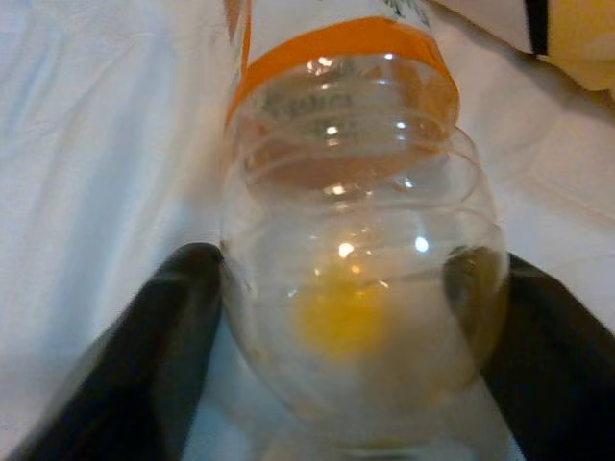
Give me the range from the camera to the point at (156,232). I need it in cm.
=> Maybe 10.2 centimeters.
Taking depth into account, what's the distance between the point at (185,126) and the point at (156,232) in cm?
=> It comes to 3.8 centimeters.
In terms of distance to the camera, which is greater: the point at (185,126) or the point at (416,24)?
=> The point at (185,126) is farther.
